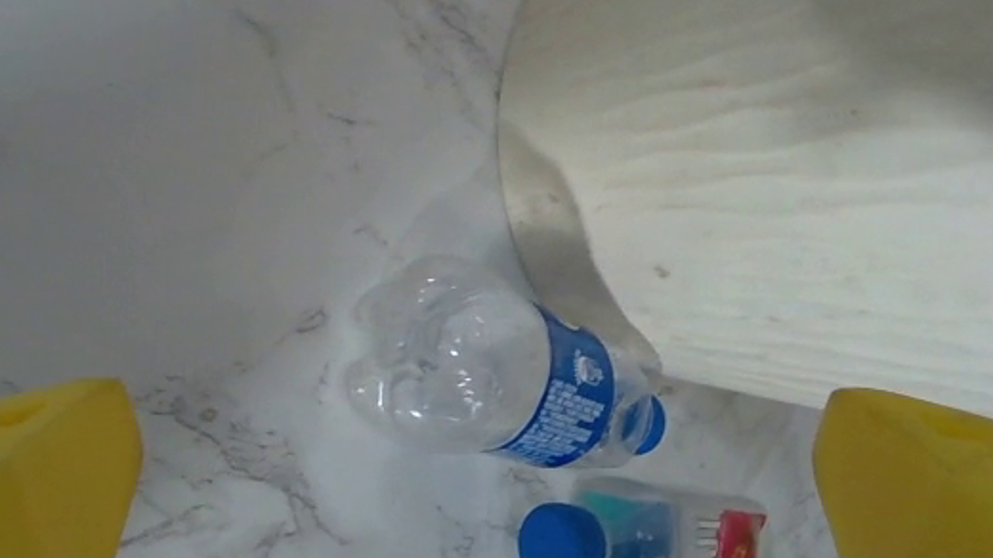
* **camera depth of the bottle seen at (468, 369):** 22.8 cm
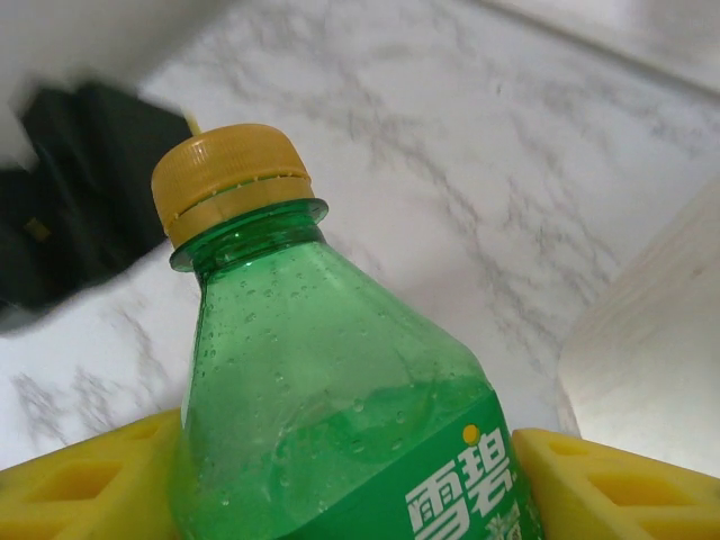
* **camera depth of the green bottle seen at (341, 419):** 6.2 cm
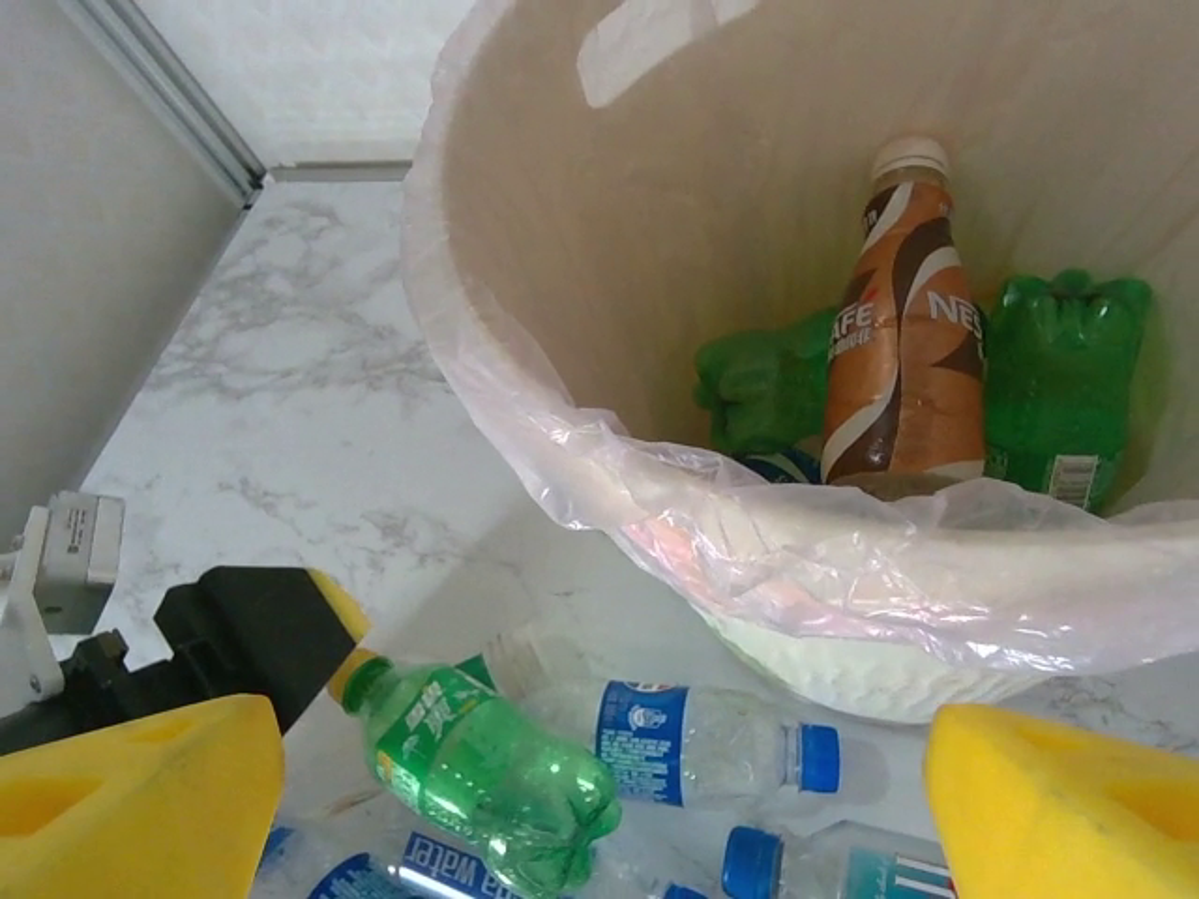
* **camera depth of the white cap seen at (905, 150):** 32.5 cm
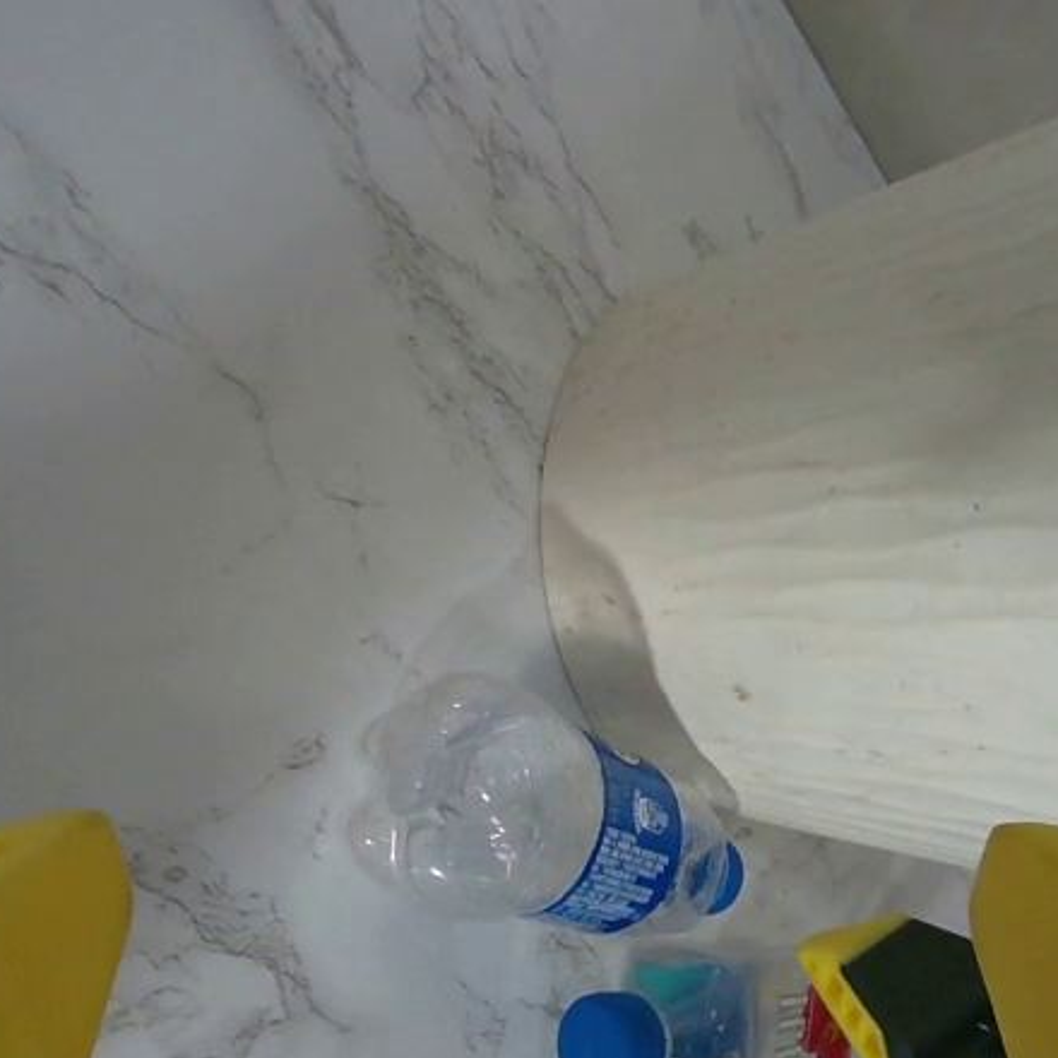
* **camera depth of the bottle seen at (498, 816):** 23.0 cm
